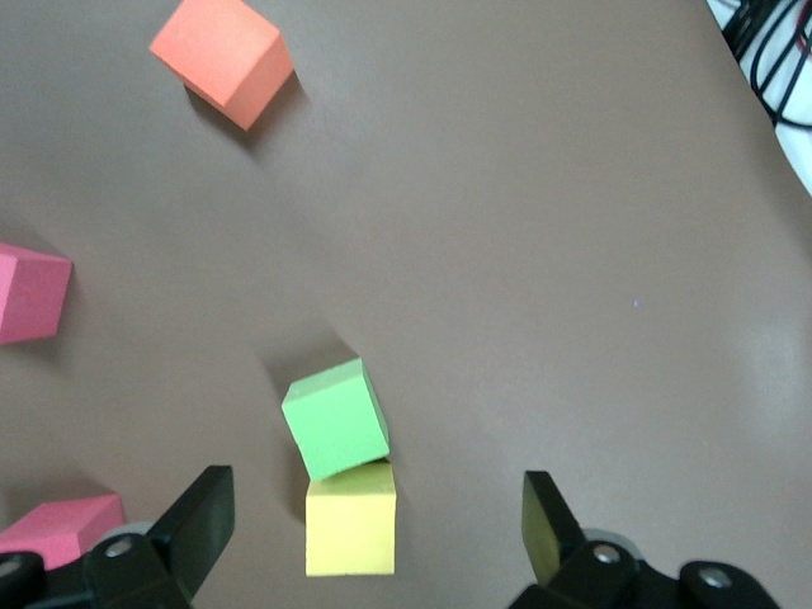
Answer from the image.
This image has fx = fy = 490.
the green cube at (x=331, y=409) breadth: 6.2 cm.
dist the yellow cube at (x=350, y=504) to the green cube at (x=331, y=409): 6.9 cm.
